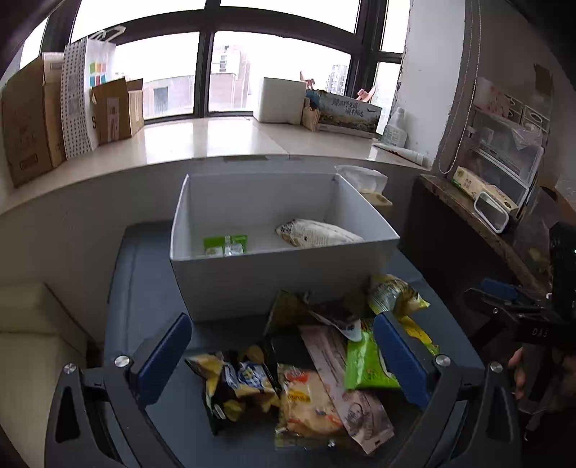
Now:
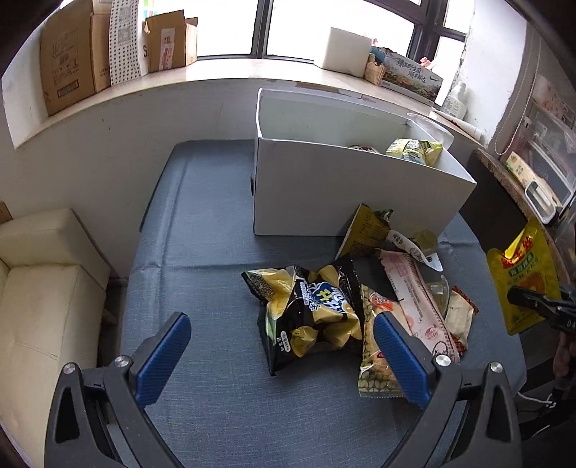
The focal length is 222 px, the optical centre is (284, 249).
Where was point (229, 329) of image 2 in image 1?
[183, 402]
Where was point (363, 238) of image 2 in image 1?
[285, 318]
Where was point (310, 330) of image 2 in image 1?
[236, 403]
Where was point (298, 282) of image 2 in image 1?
[223, 367]
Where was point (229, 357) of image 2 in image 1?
[185, 422]
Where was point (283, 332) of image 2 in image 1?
[216, 405]
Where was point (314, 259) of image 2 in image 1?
[244, 338]
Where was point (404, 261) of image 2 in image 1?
[321, 335]
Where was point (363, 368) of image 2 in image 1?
[277, 430]
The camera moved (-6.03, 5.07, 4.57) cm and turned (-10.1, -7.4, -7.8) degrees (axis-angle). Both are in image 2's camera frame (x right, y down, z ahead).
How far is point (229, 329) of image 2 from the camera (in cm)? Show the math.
Same point in image 1: (183, 402)
Lens distortion: too large to triangulate
Depth by eye ≈ 18.7 cm
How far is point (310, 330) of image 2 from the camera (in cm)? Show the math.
Same point in image 1: (236, 403)
Lens distortion: too large to triangulate
Depth by eye ≈ 16.3 cm
